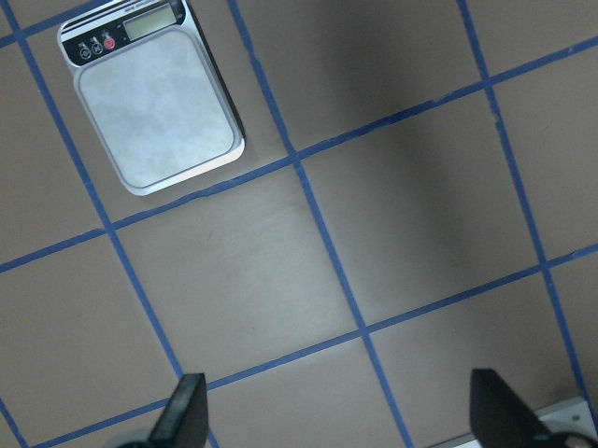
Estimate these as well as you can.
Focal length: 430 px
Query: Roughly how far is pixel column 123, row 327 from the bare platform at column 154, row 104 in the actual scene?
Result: about 27.8 centimeters
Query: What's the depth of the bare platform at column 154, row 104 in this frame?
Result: about 46.6 centimeters
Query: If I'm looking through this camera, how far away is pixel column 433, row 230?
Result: about 52.9 centimeters
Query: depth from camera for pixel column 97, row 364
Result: about 55.3 centimeters
